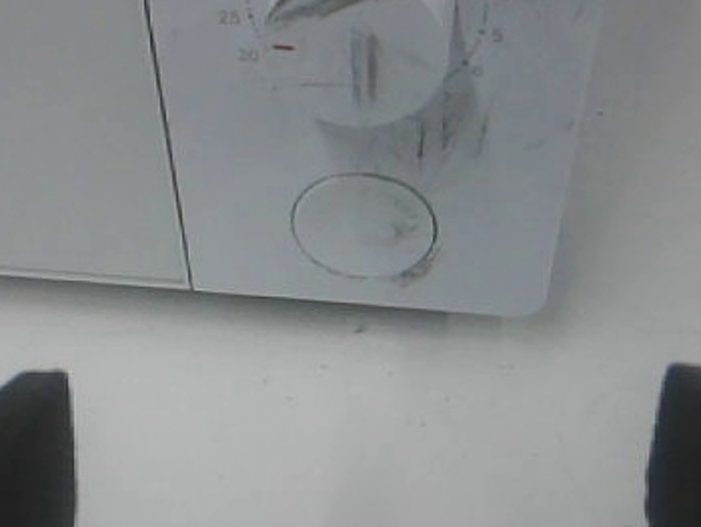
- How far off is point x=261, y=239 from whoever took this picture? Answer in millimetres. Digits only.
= 252
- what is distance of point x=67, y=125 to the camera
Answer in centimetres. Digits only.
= 23.3
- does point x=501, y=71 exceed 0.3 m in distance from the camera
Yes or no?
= no
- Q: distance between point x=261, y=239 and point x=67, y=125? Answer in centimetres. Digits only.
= 5.4
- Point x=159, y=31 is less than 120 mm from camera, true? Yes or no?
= no
